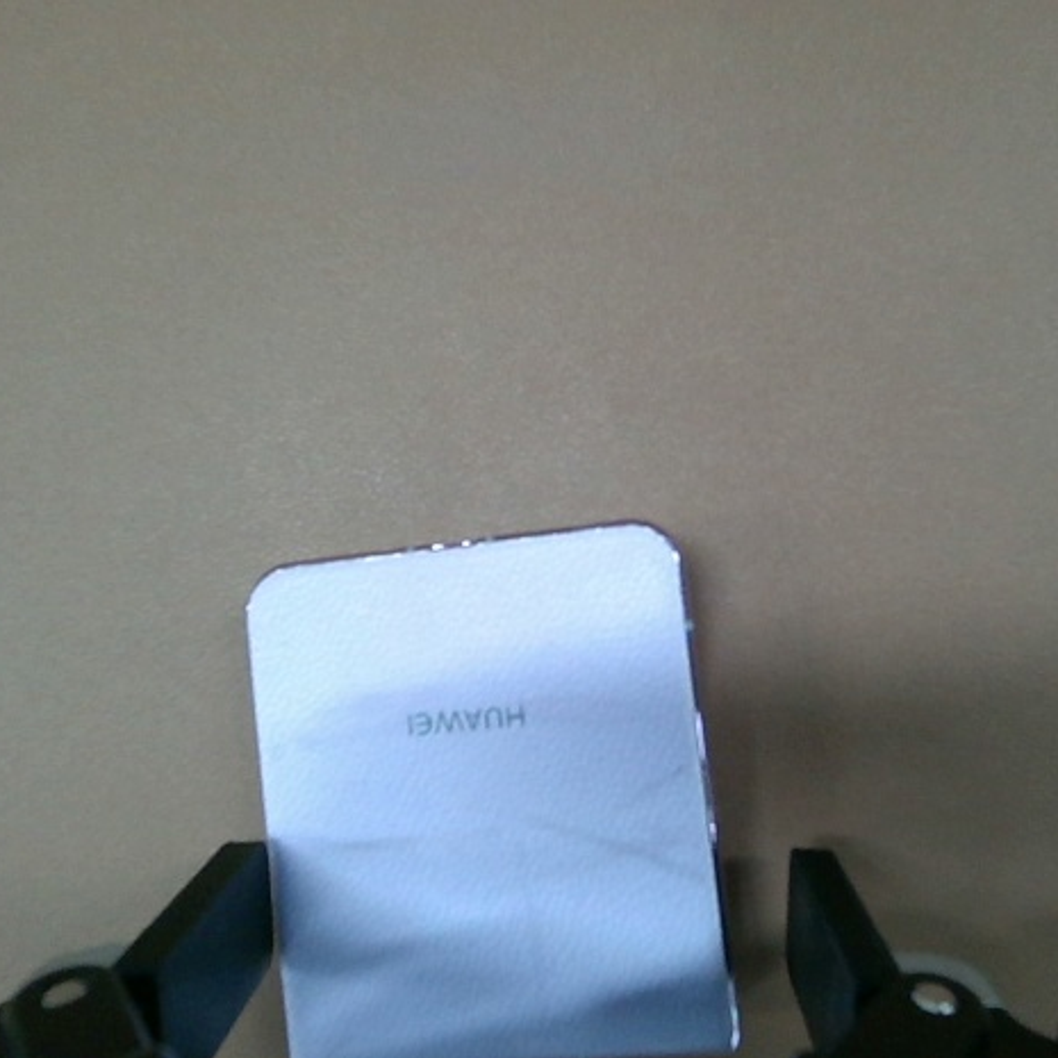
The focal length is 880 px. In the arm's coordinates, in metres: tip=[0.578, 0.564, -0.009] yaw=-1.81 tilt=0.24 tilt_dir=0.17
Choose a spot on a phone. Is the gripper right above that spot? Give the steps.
Phone: pixel (481, 797)
Where the gripper would land: (537, 870)
Offset right in the image ≈ -0.005 m
Offset up in the image ≈ 0.017 m
Image right, in the arm's axes = (cos(yaw), sin(yaw)) = (cos(-1.81), sin(-1.81)) = (-0.237, -0.972)
Image up, in the arm's axes = (-sin(yaw), cos(yaw)) = (0.972, -0.237)
Move = offset right × image right + offset up × image up = -0.005 × (-0.237, -0.972) + 0.017 × (0.972, -0.237) = (0.018, 0.001) m
Target = tip + move = (0.578, 0.564) + (0.018, 0.001) = (0.596, 0.565) m
Distance to move = √(0.018² + 0.001²) = 0.018 m
Lined up (within 0.02 m)? 0.018 < 0.02, so yes
